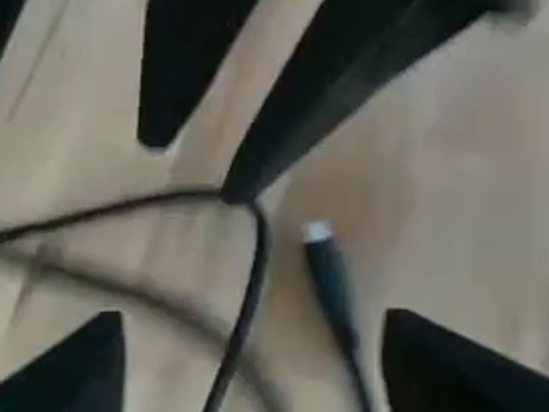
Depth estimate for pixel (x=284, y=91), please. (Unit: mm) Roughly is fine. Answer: Around 146 millimetres.
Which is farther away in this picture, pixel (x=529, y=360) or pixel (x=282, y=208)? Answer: Pixel (x=282, y=208).
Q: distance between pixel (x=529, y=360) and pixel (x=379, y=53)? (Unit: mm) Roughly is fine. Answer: Around 112 millimetres.
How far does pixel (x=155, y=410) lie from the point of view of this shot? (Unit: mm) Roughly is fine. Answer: Around 209 millimetres.
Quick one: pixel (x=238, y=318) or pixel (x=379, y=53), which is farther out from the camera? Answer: Pixel (x=238, y=318).
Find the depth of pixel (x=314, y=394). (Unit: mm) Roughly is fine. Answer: Around 204 millimetres.
